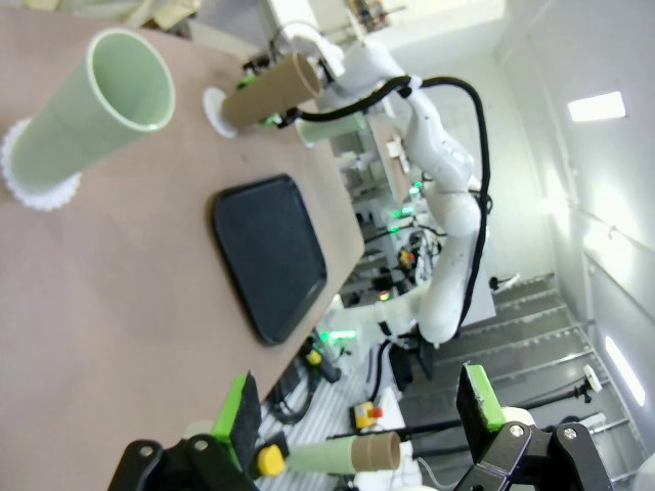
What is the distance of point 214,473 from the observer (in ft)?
0.294

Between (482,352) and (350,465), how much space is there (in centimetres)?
423.8

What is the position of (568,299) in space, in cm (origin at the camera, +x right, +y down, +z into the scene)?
(332.5, 66.1, 435.3)

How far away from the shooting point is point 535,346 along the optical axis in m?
3.966

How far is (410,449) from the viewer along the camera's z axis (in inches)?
54.08

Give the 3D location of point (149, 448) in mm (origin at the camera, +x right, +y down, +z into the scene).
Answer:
(-54, 60, 93)

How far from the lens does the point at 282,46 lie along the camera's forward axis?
645 mm

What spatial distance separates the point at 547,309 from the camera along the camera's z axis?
14.477 ft

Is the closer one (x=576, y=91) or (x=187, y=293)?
(x=187, y=293)

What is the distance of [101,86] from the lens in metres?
0.257

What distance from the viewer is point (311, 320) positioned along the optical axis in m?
0.742

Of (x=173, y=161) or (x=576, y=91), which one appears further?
(x=576, y=91)

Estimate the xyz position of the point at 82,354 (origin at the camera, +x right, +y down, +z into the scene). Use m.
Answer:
(-0.229, 0.096, 0.286)

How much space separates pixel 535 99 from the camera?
4.040 metres

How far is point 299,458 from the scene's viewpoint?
754 mm

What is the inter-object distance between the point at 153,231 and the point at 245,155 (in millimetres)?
297

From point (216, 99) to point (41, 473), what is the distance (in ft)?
2.017

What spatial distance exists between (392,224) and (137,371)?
227.8cm

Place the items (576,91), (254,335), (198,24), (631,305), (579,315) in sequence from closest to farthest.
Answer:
(254,335) → (198,24) → (631,305) → (576,91) → (579,315)

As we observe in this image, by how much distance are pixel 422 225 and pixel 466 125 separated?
3324 mm

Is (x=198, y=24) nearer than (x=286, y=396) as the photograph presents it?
No

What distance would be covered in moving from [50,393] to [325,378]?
2.700ft

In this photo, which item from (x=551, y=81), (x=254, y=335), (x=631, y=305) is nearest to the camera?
(x=254, y=335)
